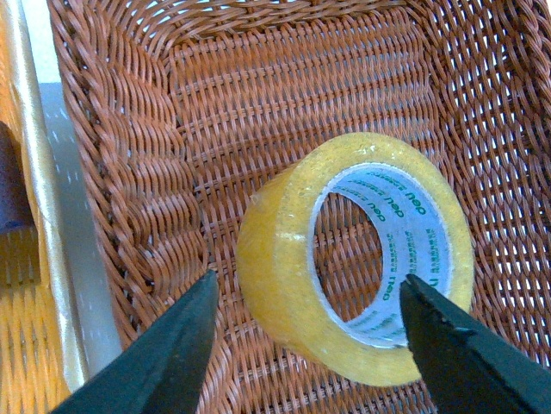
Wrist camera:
the point at (22, 356) farther than the point at (345, 349) by	4.1 cm
measured depth of the tape at (284, 259)	14.1 cm
deeper object, the brown basket at (257, 86) vs the point at (27, 30)	the brown basket at (257, 86)
distance from camera to the point at (79, 359)	13.6 cm
